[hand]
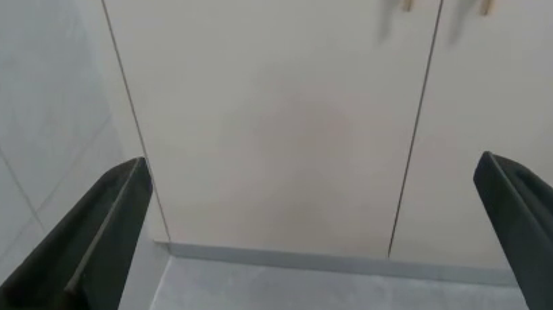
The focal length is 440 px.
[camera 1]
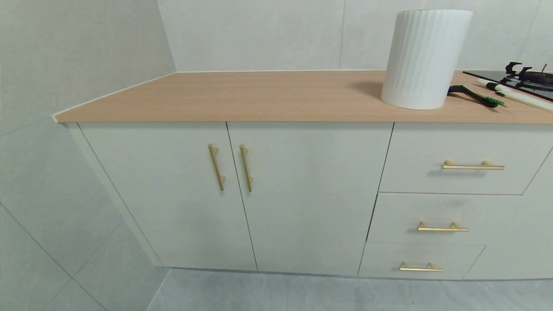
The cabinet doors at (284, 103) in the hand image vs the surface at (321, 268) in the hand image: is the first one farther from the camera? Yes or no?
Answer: No
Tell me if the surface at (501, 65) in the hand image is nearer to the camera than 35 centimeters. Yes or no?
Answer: No
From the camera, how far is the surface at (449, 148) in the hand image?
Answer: 62.0 centimeters
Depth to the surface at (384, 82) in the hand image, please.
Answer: 57.3 centimeters
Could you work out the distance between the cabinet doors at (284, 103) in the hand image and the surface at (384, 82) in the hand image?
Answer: 13.6 centimeters
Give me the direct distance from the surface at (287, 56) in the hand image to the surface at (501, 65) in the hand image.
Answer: 26.4 centimeters
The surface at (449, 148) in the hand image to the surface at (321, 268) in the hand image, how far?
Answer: 39.2 centimeters
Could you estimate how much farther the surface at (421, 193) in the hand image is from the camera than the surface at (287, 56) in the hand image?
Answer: 10.8 centimeters
